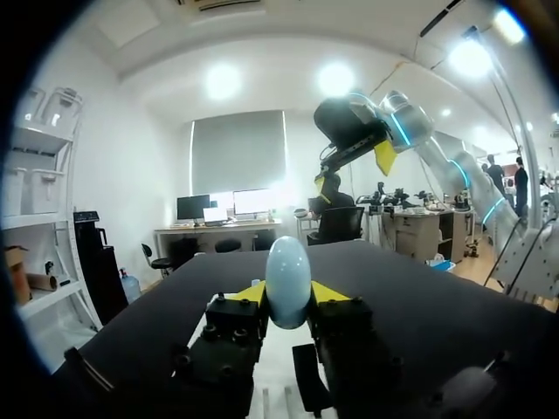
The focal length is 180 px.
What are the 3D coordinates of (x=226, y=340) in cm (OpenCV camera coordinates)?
(-2.6, 5.4, 6.2)

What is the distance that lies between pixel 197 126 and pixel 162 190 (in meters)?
1.224

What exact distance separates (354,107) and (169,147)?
2.928m

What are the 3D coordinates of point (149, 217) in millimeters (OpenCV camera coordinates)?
(-1770, 55, 1877)

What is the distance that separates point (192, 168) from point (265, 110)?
4.834ft

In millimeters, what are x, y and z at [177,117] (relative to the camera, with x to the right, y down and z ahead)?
(-1771, -1548, 2275)

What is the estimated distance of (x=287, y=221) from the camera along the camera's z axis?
100.43 inches

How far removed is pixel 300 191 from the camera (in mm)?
2574

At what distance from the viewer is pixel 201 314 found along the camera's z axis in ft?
0.805

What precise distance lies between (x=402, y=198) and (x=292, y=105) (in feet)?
6.867

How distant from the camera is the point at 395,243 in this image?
183.8 cm

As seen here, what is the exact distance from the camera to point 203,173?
2.552 metres

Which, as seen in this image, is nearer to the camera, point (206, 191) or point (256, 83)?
point (256, 83)

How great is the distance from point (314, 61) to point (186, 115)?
2057 mm

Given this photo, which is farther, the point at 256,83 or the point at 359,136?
the point at 256,83

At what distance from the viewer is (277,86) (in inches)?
80.55

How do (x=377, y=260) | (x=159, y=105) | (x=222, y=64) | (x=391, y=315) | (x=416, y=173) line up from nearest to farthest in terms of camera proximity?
(x=391, y=315)
(x=377, y=260)
(x=222, y=64)
(x=159, y=105)
(x=416, y=173)

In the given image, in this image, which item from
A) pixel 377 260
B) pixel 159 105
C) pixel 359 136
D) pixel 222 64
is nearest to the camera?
pixel 359 136

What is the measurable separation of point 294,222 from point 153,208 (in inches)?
77.58

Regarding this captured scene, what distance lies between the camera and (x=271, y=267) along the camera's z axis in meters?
0.096

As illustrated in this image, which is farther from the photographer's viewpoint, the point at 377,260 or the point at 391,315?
the point at 377,260

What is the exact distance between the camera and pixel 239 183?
2.560 meters

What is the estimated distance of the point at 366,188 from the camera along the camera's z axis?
2.585 m
